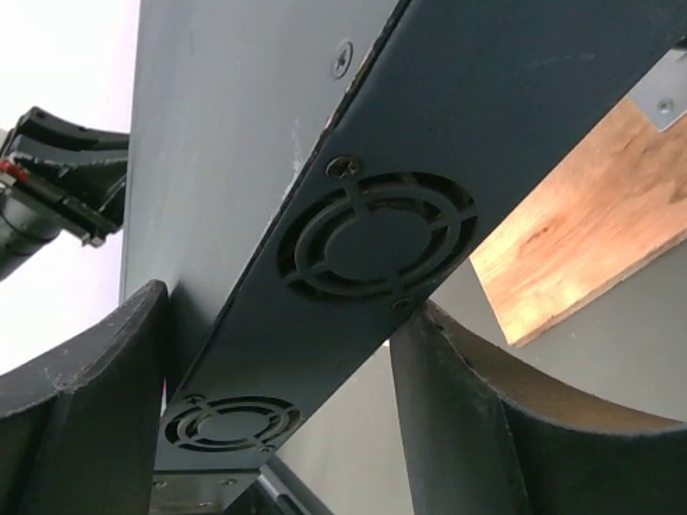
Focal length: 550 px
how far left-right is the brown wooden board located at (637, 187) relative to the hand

8.6 inches to the right

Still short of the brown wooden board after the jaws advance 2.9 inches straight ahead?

yes

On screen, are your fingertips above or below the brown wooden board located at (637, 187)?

below

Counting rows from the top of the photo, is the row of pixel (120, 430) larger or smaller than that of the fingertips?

larger

